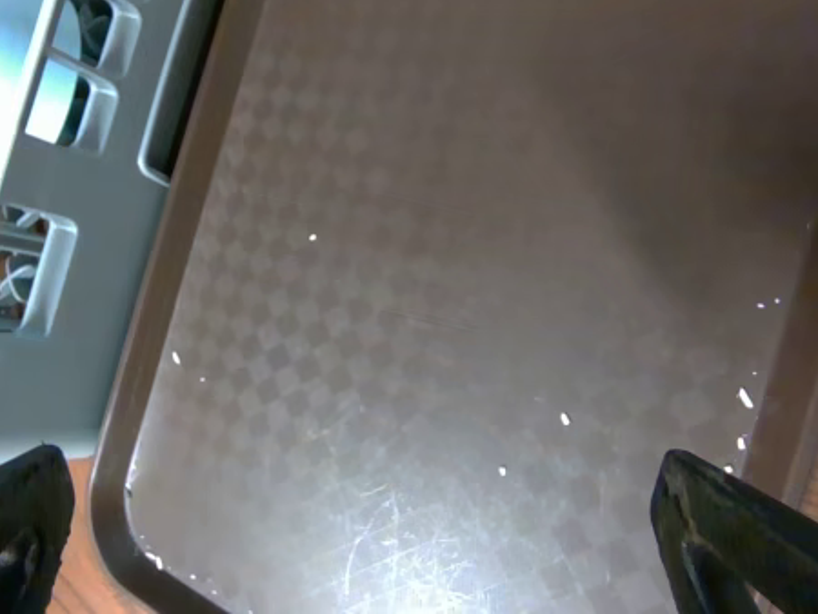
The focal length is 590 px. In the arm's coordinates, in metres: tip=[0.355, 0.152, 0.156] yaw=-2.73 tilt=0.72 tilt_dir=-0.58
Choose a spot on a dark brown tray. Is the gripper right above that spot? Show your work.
Dark brown tray: at (515, 233)
Where the gripper would land: (529, 427)
Offset right in the image ≈ -0.003 m
Offset up in the image ≈ 0.081 m
Image right, in the arm's axes = (cos(yaw), sin(yaw)) = (cos(-2.73), sin(-2.73)) = (-0.916, -0.400)
Image up, in the arm's axes = (-sin(yaw), cos(yaw)) = (0.400, -0.916)
Move = offset right × image right + offset up × image up = -0.003 × (-0.916, -0.400) + 0.081 × (0.400, -0.916) = (0.035, -0.073) m
Target = tip + move = (0.355, 0.152) + (0.035, -0.073) = (0.390, 0.079) m
Length of the move = √(0.035² + (-0.073)²) = 0.081 m
Lined up (within 0.02 m)? 0.081 ≥ 0.02, so no
